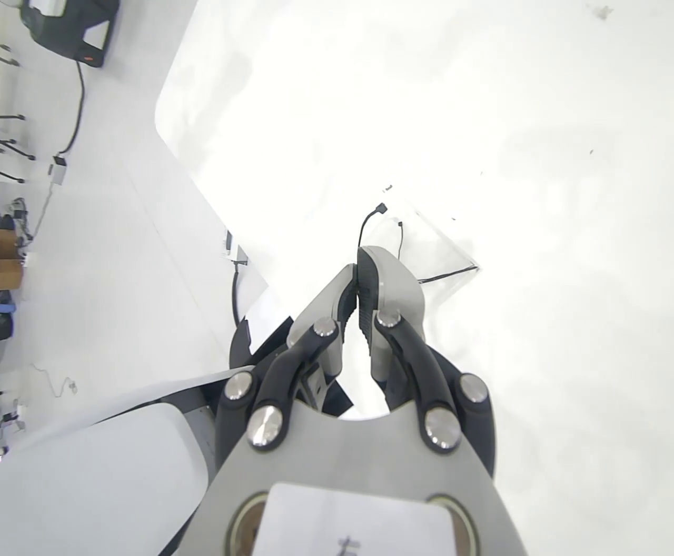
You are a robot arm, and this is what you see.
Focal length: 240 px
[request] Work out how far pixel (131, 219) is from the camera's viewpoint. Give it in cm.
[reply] 177.5 cm.
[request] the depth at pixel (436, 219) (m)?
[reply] 0.237 m.
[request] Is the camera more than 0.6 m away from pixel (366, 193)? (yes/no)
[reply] No.
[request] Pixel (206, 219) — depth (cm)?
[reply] 139.8 cm.
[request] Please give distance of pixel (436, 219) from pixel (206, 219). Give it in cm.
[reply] 153.4 cm.
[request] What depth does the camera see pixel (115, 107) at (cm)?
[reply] 184.5 cm.
